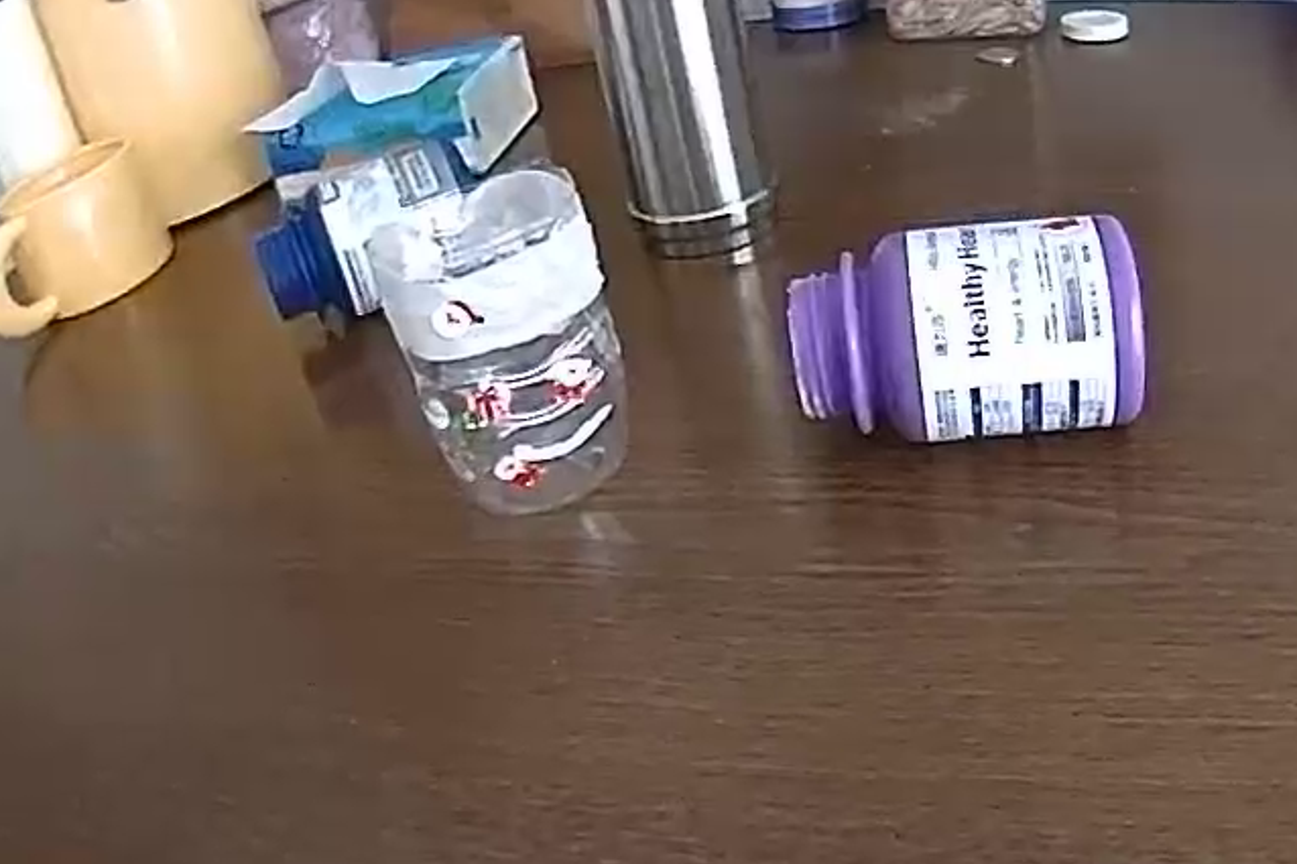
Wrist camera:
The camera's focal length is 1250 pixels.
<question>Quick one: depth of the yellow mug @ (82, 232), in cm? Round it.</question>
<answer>approx. 58 centimeters</answer>
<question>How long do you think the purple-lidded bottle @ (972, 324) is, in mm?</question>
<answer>approx. 101 millimeters</answer>
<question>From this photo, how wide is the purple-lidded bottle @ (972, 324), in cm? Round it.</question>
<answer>approx. 6 centimeters</answer>
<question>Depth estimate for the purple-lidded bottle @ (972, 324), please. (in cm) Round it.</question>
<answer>approx. 34 centimeters</answer>
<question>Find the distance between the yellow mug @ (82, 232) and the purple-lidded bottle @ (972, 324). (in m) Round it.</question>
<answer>approx. 0.53 meters</answer>
